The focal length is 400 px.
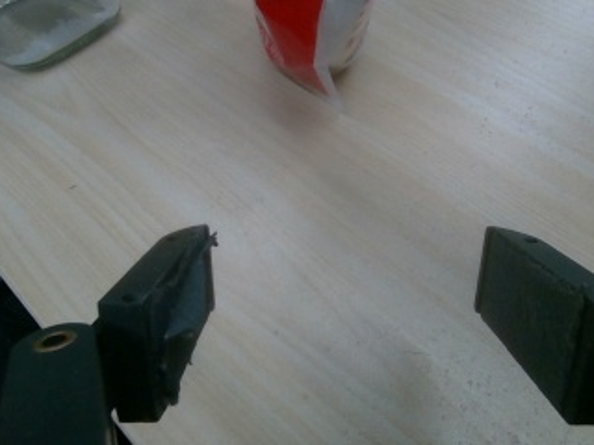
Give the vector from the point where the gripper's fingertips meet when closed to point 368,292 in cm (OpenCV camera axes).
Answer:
(1.4, 1.9, 3.5)

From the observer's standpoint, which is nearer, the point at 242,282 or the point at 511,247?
the point at 511,247

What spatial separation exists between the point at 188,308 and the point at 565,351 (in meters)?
0.069

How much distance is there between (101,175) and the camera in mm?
175

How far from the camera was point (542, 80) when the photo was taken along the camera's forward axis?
0.208 metres

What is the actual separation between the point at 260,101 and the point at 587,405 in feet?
0.569

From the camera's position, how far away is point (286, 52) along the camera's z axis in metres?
0.173

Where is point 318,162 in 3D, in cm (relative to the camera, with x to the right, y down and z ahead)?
(1.0, -2.7, 17.8)

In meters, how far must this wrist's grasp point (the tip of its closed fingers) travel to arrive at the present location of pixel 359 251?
0.045

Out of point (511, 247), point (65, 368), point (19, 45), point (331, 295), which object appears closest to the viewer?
point (65, 368)

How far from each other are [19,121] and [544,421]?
0.246 m

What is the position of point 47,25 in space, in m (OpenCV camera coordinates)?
(-0.139, -0.110, 0.226)

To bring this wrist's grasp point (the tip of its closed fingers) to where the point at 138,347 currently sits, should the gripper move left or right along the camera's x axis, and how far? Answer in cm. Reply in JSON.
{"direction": "left", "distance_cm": 3.7}

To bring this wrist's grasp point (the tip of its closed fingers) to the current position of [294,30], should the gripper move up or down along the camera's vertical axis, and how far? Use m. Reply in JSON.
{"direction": "up", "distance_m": 0.082}

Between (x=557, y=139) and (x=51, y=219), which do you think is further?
(x=557, y=139)

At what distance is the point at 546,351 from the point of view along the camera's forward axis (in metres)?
0.074

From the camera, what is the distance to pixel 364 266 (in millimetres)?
152

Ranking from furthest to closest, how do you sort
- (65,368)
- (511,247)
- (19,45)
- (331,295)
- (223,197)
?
(19,45), (223,197), (331,295), (511,247), (65,368)

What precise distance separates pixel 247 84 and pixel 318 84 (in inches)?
1.64

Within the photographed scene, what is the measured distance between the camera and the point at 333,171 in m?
0.176

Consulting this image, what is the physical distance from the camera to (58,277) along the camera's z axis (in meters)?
0.150

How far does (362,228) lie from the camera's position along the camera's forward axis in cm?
16.1

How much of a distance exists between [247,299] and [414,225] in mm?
72

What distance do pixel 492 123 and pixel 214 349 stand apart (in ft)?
0.531

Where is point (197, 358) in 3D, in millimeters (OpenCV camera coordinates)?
(-33, 45, 134)

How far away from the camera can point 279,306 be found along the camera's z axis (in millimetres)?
144

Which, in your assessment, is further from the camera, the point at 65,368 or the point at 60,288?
the point at 60,288
